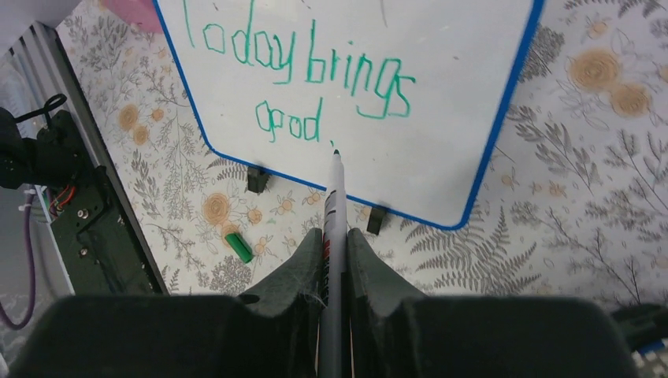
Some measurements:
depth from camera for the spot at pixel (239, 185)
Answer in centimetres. 41.9 cm
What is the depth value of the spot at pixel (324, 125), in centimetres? 29.8 cm
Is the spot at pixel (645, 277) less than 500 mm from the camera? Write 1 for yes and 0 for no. 1
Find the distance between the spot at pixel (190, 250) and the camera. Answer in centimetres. 42.9 cm
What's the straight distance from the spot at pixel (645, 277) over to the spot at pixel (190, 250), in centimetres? 46.7 cm
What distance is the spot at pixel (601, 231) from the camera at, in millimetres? 295 mm
